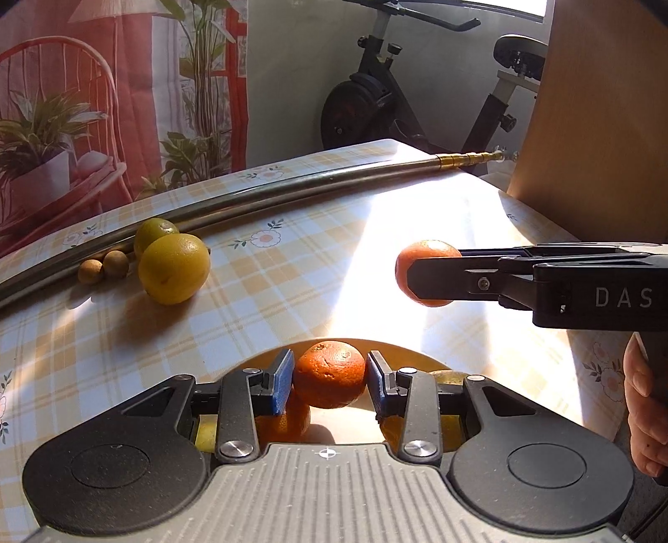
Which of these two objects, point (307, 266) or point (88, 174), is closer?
point (307, 266)

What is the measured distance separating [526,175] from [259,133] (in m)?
1.167

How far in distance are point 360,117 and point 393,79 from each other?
21.8 cm

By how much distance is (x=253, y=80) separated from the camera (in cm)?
112.5

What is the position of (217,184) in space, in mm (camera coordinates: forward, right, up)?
(409, -156, 138)

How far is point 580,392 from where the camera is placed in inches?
7.53

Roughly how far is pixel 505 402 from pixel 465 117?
1.279m

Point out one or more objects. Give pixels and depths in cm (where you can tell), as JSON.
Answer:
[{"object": "checked tabletop", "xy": [292, 293], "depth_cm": 25.9}, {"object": "yellow citrus", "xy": [173, 267], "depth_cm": 21.0}, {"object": "smaller orange", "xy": [411, 259], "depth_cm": 14.7}, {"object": "long metal pole", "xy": [292, 188], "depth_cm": 35.3}, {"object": "plate", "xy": [267, 359]}]

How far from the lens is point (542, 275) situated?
8.0 cm

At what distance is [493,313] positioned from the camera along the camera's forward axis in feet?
0.838

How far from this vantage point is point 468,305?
26.0 cm

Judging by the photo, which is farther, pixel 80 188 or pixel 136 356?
pixel 80 188

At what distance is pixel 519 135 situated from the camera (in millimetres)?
719

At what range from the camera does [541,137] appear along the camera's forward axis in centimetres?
39.8

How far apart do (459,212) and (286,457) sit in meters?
0.401

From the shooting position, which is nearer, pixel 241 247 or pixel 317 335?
pixel 317 335

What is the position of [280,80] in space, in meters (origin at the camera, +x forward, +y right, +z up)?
(1.199, -0.217, 0.919)

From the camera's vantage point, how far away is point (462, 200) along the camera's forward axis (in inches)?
16.52
